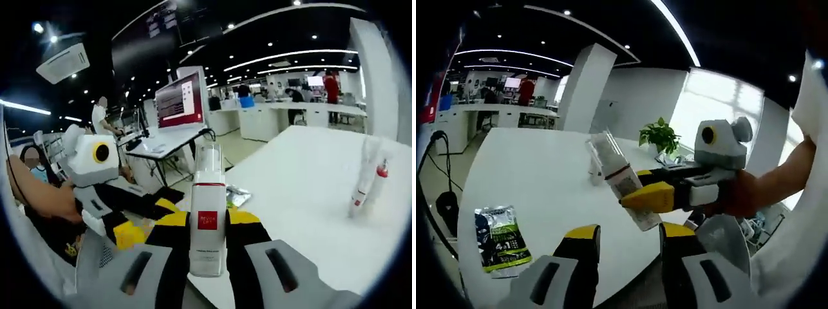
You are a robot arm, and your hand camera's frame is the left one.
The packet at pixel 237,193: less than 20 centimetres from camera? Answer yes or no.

No

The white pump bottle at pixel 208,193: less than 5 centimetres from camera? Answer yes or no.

No

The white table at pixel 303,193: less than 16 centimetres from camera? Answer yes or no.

No

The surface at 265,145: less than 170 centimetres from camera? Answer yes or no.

Yes

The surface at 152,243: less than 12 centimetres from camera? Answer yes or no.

Yes

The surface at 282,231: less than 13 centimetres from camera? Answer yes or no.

No

